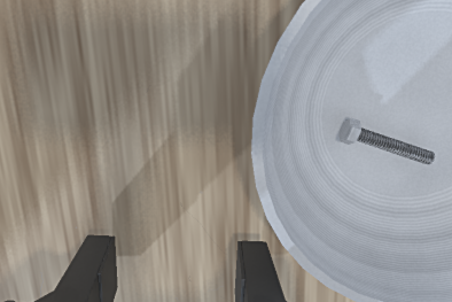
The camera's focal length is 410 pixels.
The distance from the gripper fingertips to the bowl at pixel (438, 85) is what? 11.2 cm
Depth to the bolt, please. 13.8 cm
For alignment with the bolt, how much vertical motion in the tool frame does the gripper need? up by 4.9 cm
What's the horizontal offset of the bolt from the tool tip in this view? right by 7.0 cm
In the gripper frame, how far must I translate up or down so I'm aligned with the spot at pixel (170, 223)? up by 1.2 cm
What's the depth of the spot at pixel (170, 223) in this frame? 16.0 cm
